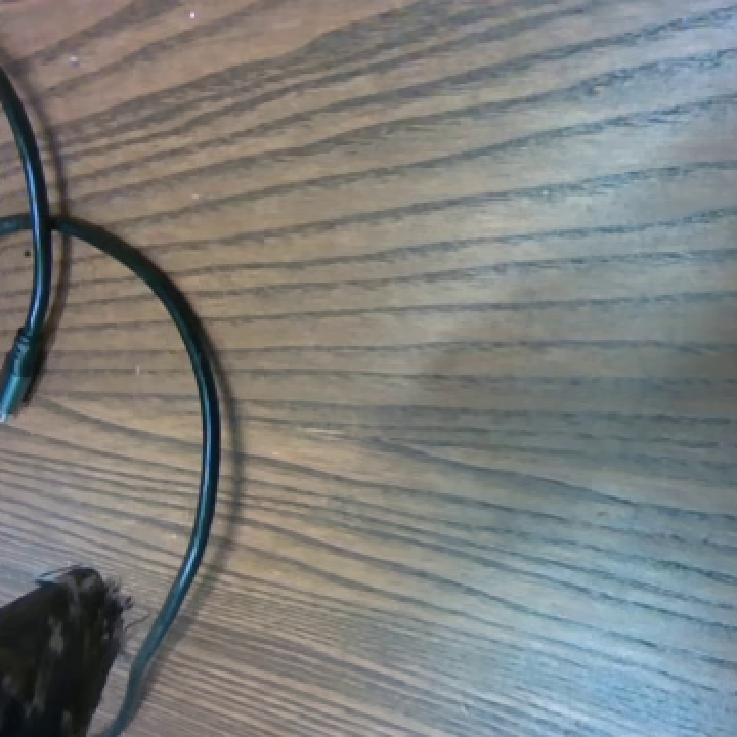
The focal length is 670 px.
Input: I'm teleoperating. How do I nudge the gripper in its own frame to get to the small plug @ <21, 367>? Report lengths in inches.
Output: left by 5.8 inches / down by 0.8 inches / forward by 5.0 inches
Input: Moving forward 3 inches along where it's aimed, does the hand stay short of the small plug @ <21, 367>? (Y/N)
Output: Y
